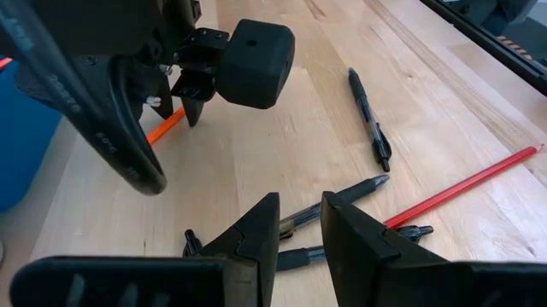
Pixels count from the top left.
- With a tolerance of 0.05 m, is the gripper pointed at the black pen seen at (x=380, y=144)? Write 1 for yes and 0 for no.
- 0
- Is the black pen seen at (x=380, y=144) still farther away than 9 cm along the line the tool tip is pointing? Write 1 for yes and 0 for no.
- 1
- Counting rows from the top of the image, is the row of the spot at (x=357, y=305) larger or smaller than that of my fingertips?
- larger
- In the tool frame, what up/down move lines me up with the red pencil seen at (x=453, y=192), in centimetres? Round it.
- 4 cm down
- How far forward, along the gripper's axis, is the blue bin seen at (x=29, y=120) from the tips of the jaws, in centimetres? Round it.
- about 12 cm
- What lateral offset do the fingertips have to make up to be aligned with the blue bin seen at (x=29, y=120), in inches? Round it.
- 8 in to the left
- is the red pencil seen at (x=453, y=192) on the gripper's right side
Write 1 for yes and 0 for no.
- 1
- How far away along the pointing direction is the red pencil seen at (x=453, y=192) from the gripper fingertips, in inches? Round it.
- about 4 in
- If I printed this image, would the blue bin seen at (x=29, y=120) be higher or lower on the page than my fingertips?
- higher
